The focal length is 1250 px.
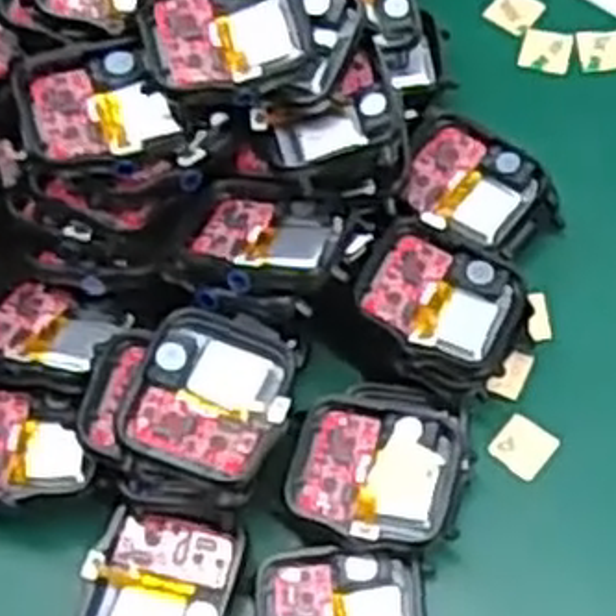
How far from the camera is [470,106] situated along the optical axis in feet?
1.295

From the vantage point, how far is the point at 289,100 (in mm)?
340

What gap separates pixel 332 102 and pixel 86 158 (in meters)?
0.066

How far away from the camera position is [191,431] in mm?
316

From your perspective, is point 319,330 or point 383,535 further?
point 319,330

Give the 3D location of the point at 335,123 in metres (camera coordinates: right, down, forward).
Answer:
(0.008, -0.050, 0.344)

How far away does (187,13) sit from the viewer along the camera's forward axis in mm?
344

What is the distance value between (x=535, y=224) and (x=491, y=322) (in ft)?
0.149

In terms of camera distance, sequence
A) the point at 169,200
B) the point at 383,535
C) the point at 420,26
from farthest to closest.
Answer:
the point at 420,26 > the point at 169,200 > the point at 383,535

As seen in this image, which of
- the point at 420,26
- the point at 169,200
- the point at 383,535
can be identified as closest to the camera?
the point at 383,535

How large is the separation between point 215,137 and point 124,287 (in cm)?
4.8

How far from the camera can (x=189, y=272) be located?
32.9 centimetres

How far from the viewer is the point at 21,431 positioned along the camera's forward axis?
1.122 feet

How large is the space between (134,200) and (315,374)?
0.222 ft

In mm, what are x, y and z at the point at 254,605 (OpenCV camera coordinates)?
(-14, 77, 321)

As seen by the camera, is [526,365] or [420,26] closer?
[526,365]

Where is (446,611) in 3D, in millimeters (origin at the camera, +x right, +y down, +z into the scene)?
(36, 80, 323)

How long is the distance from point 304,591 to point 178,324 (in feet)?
0.249

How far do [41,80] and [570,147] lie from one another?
0.514 feet

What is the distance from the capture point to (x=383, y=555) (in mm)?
321

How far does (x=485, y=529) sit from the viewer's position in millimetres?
333

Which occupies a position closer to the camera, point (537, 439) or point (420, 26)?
point (537, 439)

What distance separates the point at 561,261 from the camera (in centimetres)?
36.7
